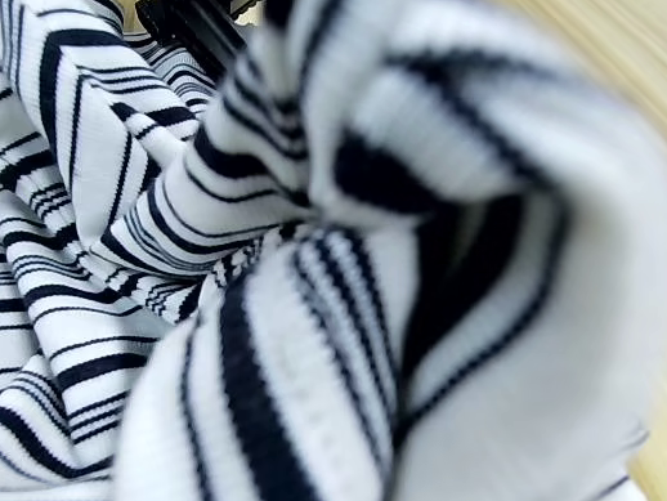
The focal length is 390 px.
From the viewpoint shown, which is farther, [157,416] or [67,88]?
[67,88]

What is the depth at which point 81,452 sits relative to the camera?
0.087 meters

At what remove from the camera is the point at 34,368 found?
9.9cm

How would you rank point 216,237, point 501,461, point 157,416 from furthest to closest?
point 216,237 > point 157,416 > point 501,461

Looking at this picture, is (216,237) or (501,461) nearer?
(501,461)

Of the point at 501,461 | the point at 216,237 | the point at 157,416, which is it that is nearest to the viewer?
the point at 501,461

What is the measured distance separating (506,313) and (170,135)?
0.107m

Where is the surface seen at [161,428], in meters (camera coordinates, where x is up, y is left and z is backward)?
(-0.030, 0.029, -0.063)

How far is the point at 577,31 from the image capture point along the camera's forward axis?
31.6 centimetres

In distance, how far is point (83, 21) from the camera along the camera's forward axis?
116mm

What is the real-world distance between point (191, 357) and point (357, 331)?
2.9 centimetres

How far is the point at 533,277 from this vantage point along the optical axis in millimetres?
43

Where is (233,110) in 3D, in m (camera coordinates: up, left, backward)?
(0.023, 0.016, -0.063)

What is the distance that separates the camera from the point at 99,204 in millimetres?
111

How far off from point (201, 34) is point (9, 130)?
68 mm

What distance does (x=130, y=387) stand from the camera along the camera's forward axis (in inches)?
3.81

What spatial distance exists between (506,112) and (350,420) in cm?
3.9

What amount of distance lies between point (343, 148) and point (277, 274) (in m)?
0.020

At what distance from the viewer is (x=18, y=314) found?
0.353ft

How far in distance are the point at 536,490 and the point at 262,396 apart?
0.035 m

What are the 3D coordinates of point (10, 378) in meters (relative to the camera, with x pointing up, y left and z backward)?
(-0.035, 0.088, -0.100)

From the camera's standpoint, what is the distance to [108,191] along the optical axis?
4.37 inches

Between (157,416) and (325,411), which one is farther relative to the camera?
(157,416)
